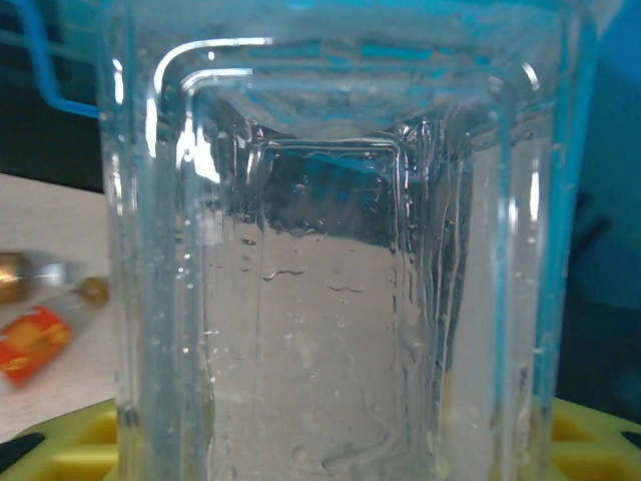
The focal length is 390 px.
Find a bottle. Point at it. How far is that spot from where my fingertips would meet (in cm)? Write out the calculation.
Where the fingertips would meet: at (327, 390), depth ≈ 9.3 cm
Bottle: at (45, 330), depth ≈ 43.9 cm
Forward = object depth − fingertip depth = 43.9 − 9.3 = 34.6 cm
Right of the fingertips ≈ -31.4 cm
Down from the fingertips ≈ 6.2 cm
Straight-line distance = √(forward² + right² + down²) = √(34.6² + (-31.4)² + 6.2²) = 47.1 cm
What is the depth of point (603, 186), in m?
0.415
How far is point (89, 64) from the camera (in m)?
0.532
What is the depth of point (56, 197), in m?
0.638
